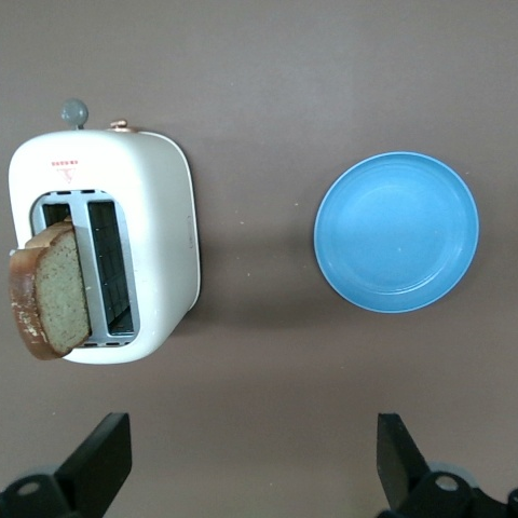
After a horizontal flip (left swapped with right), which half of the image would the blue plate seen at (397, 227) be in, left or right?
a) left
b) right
a
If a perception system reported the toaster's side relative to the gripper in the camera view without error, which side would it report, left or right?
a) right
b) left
b
